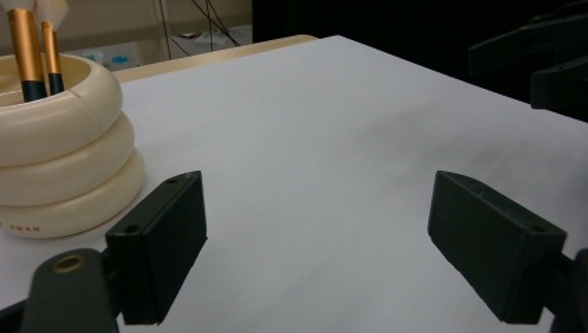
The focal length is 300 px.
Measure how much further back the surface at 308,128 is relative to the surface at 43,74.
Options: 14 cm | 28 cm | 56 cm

14 cm

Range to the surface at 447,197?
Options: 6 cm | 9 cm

9 cm

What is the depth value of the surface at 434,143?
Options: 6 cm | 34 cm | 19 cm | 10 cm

34 cm

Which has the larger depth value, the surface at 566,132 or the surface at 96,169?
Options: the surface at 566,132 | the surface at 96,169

the surface at 566,132

